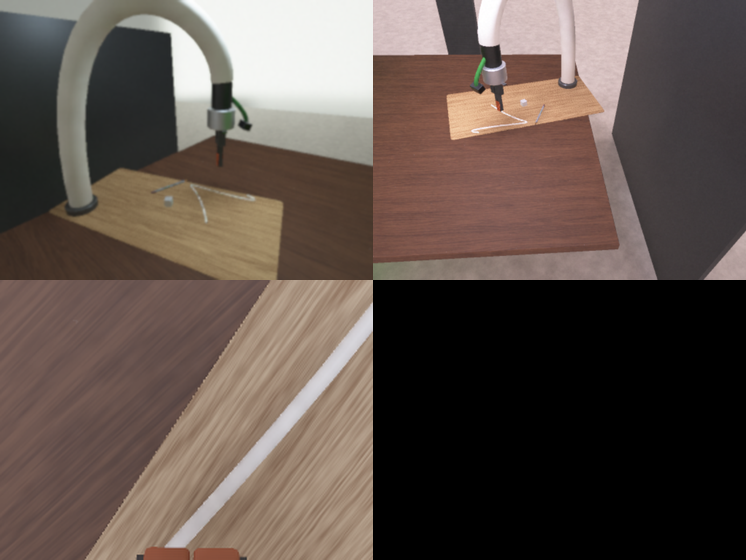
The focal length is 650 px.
<question>I need to know if pixel (x=368, y=445) is closer than 41 centimetres to the camera. Reply YES or NO.</question>
<answer>YES</answer>
<question>I need to know if pixel (x=300, y=364) is closer than 10 centimetres to the camera. Reply YES or NO.</question>
<answer>NO</answer>
<question>I need to know if pixel (x=12, y=526) is closer than 9.4 centimetres to the camera. Reply YES or NO.</question>
<answer>NO</answer>
<question>I need to know if pixel (x=248, y=408) is closer than 30 centimetres to the camera. Reply YES or NO.</question>
<answer>YES</answer>
<question>I need to know if pixel (x=29, y=304) is closer than 30 centimetres to the camera. Reply YES or NO.</question>
<answer>YES</answer>
<question>I need to know if pixel (x=314, y=356) is closer than 10 centimetres to the camera. Reply YES or NO.</question>
<answer>NO</answer>
